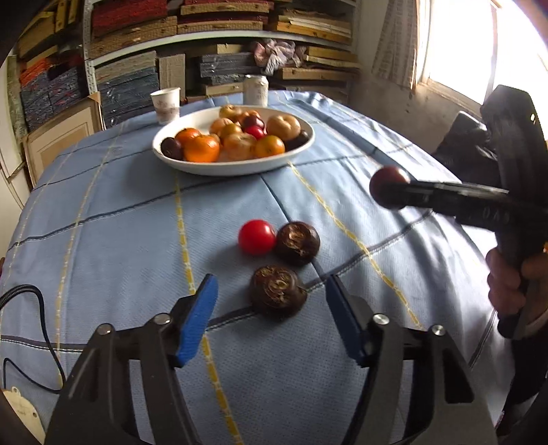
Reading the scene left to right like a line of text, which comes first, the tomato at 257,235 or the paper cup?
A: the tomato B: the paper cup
B
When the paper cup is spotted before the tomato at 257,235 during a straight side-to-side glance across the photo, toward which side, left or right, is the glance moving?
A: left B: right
B
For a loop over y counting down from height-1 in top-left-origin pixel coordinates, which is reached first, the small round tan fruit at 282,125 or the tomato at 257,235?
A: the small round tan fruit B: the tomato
B
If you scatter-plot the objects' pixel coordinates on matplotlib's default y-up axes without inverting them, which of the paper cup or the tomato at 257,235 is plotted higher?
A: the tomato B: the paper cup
A
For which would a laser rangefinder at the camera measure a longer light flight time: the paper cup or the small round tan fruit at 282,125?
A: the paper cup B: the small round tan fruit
A
